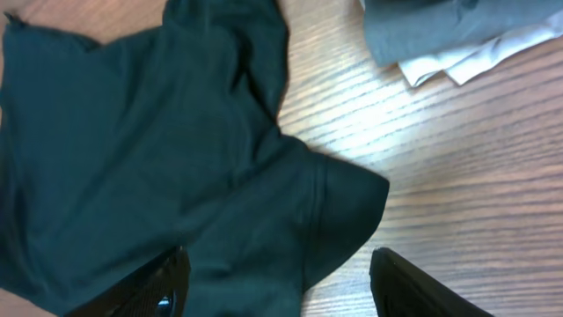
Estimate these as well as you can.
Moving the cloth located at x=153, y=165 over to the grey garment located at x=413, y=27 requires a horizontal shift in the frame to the right.
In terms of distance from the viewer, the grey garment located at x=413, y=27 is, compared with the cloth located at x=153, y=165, closer.
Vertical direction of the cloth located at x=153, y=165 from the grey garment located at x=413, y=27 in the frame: down
